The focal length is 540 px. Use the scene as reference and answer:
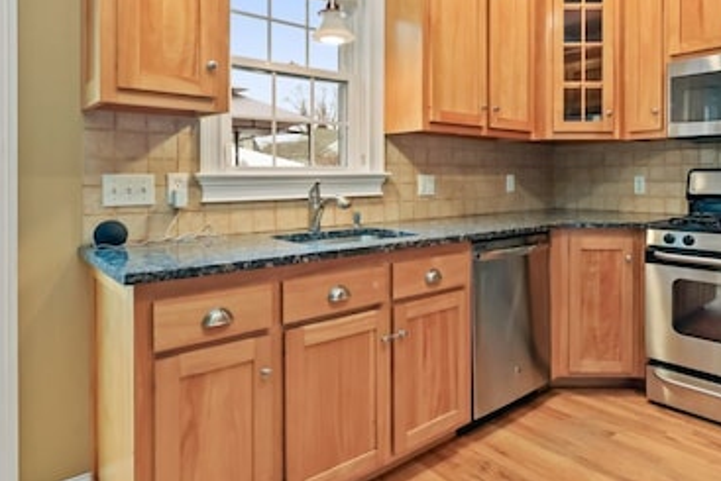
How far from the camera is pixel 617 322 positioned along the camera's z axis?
284 cm

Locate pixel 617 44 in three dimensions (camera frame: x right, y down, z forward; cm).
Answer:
(153, -116, 290)

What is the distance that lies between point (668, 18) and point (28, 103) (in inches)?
119

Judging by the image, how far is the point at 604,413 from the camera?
8.82ft

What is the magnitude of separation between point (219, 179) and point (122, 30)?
68cm

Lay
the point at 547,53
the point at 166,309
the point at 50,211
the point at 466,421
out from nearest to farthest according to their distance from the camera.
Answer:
the point at 166,309, the point at 50,211, the point at 466,421, the point at 547,53

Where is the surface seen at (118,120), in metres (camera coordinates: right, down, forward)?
(-0.87, -0.45, 2.06)

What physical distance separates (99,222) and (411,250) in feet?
3.72

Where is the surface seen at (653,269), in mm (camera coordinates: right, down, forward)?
(1531, 151, 2649)

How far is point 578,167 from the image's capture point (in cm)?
361

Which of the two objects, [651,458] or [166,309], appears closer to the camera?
[166,309]

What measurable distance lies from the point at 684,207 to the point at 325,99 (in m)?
2.24

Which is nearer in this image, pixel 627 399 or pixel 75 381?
pixel 75 381

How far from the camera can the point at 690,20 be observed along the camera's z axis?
260cm

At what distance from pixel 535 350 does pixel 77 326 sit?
203cm

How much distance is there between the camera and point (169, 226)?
2.20 meters

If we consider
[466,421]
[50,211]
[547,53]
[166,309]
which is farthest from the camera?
[547,53]

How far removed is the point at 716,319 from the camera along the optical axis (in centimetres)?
245

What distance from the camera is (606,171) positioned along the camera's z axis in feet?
11.3

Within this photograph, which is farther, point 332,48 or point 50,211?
point 332,48

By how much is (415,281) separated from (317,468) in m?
0.73

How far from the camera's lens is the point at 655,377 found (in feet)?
8.87

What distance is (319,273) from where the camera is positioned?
188cm
